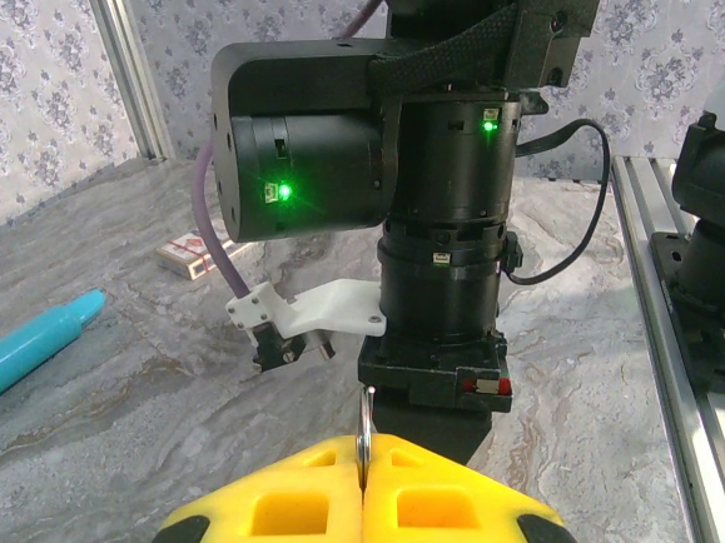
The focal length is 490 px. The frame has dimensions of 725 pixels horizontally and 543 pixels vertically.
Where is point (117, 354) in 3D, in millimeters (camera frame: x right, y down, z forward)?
(-200, 68, 393)

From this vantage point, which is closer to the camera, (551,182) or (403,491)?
(403,491)

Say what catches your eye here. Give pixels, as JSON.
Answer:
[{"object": "keyring", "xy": [368, 428]}]

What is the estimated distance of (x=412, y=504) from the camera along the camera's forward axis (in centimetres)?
7.1

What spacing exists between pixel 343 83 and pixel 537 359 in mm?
268

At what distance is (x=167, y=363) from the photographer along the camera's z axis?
1.248 feet

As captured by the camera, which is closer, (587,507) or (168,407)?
(587,507)

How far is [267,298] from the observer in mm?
240

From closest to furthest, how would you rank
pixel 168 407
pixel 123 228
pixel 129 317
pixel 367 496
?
pixel 367 496 → pixel 168 407 → pixel 129 317 → pixel 123 228

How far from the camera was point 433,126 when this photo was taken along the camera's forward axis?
18.4 centimetres

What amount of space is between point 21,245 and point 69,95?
264 mm

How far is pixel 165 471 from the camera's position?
30.0cm

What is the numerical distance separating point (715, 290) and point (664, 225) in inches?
6.27

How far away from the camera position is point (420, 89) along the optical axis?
179mm

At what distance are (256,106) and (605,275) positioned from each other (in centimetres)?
37.8

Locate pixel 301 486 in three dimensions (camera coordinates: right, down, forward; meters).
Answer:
(-0.009, 0.031, 0.071)

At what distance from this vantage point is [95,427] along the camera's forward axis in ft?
1.088

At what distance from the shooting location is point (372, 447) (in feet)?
0.273
